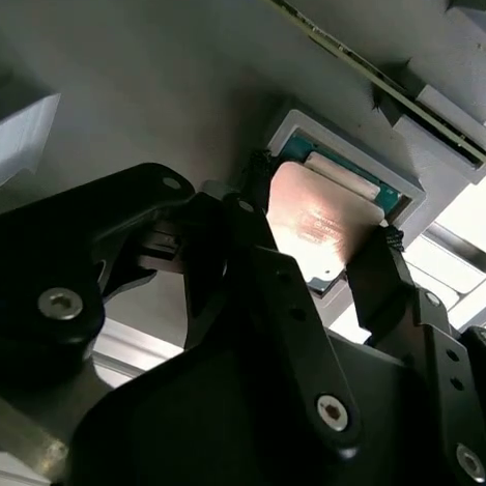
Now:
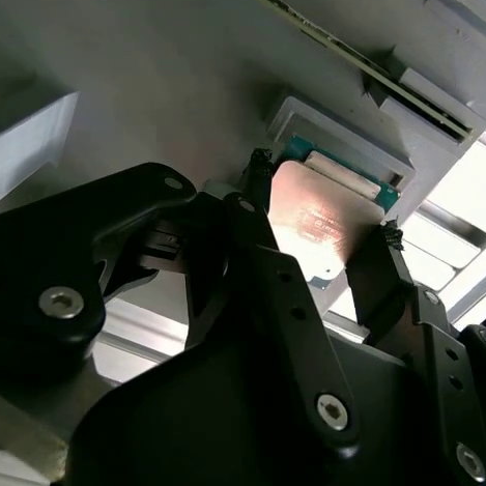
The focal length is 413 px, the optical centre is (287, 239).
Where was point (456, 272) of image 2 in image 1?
[460, 297]
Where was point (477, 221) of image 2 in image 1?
[484, 245]
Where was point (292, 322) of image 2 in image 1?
on the gripper
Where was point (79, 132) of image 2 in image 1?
[60, 137]
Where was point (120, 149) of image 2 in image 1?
[105, 157]
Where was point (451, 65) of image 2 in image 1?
[469, 82]
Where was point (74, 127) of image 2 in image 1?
[54, 132]
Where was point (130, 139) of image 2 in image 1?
[116, 147]
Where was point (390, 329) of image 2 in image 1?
on the gripper
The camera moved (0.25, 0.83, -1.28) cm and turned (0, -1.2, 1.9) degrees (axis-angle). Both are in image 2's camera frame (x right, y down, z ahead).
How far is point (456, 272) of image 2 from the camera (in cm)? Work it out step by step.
In image 1: (460, 297)
Lens distortion: small
Corrected for the turn = (460, 297) rotated by (0, 1.2, -1.9) degrees = (472, 292)
Parallax in y = 292 − 272 = 20 px
Pixels from centre = 292 − 239 = 53 px
Depth = (focal length × move down − pixels from centre × move ahead) / parallax = (413 × 0.83 − 53 × (-1.28)) / 20 = (342.79 − (-67.84)) / 20 = 410.63 / 20 = 20.5 cm
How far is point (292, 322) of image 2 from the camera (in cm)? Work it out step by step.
In image 1: it moves with the camera, so can't triangulate
Depth by eye ≈ 7.6 cm
